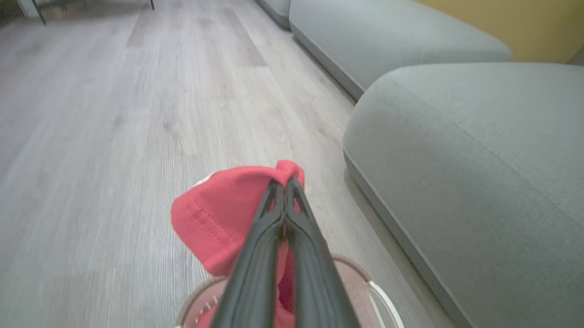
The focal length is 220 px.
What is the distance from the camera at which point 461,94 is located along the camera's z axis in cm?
42.0

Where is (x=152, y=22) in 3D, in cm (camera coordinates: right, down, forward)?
(-96.1, -93.7, 151.1)

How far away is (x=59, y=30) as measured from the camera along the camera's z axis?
1278 millimetres

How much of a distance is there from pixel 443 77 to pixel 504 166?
0.782 ft

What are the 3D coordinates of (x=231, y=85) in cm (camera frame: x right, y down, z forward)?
(-27.3, -32.8, 102.7)

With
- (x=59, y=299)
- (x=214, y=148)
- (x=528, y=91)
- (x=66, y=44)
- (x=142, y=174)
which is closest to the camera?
(x=59, y=299)

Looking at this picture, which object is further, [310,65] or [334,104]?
[310,65]

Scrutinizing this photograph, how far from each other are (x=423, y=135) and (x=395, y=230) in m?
0.223

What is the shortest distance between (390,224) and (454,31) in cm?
79.6

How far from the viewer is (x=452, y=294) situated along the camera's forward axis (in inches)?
14.74

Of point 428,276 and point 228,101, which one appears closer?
point 428,276

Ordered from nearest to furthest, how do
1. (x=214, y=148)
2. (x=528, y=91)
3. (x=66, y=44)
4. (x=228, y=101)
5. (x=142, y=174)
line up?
(x=528, y=91) → (x=142, y=174) → (x=214, y=148) → (x=228, y=101) → (x=66, y=44)

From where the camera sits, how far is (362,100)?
0.555m

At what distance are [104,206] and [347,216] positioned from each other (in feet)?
2.081

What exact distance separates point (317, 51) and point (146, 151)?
97.8cm

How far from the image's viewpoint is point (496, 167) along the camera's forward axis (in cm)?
32.0

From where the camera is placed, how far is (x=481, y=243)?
0.326 m

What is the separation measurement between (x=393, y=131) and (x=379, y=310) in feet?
1.065

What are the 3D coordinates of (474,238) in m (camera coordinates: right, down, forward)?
(0.287, 0.128, 0.334)

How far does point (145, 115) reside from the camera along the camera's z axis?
818mm

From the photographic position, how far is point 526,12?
0.797 m

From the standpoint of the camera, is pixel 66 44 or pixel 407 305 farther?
pixel 66 44

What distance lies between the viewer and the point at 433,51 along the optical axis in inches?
27.12
